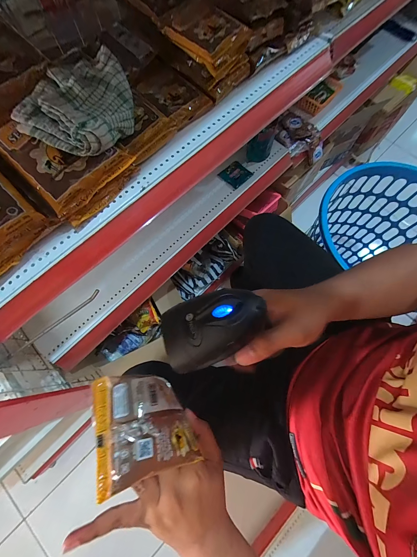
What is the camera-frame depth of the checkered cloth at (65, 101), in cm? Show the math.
Edges: (19, 131), (122, 67)
Actual size parallel to the image plane ≈ 17.7 cm
Size in pixels = √((122 − 19)² + (131 − 67)²) = 121 px
Focal length ≈ 240 px
Distance = focal length × actual size ÷ size in pixels = 240 × 17.7 ÷ 121 = 35.1 cm
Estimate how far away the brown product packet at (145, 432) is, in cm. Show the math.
Edges: (105, 376), (104, 502)
Actual size parallel to the image plane ≈ 12.6 cm
Size in pixels = √((105 − 104)² + (502 − 376)²) = 126 px
Distance = focal length × actual size ÷ size in pixels = 240 × 12.6 ÷ 126 = 24.0 cm
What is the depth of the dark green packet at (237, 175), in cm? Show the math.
Edges: (225, 182), (244, 166)
Actual size parallel to the image plane ≈ 7.3 cm
Size in pixels = √((244 − 225)² + (182 − 166)²) = 25 px
Distance = focal length × actual size ÷ size in pixels = 240 × 7.3 ÷ 25 = 70.1 cm
